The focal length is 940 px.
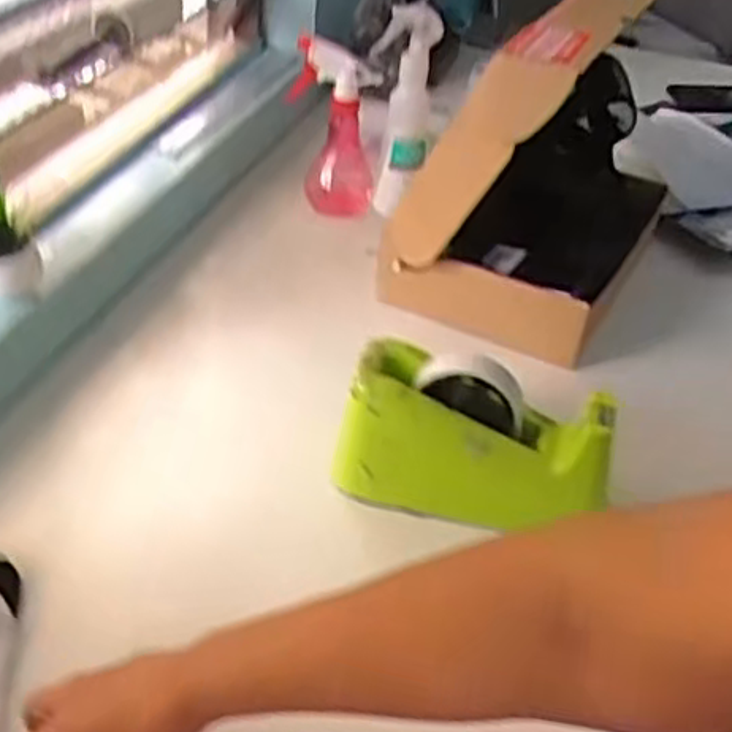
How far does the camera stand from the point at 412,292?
0.883 m

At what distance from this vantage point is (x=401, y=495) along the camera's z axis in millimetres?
688

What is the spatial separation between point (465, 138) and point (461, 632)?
0.516 metres

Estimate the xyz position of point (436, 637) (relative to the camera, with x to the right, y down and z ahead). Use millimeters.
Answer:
(27, 105, 358)

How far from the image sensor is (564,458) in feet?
2.135

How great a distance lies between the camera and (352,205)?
43.80 inches

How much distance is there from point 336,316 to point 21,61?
430mm

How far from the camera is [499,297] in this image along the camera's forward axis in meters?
0.866

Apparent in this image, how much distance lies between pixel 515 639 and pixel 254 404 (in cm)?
77.1

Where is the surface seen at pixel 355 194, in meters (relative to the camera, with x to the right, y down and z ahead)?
(-0.013, -0.199, 1.116)

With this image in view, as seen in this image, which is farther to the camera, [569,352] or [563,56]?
[569,352]

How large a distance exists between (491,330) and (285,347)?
10.75 inches

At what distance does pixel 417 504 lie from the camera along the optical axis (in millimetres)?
689

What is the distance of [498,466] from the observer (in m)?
0.652

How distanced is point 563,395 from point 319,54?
43.7 centimetres

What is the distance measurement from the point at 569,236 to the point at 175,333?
43.6 cm

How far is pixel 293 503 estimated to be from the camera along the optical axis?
1099 millimetres

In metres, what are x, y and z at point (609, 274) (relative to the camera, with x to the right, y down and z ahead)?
(0.238, -0.088, 0.947)

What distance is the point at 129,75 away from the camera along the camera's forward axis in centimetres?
119.6
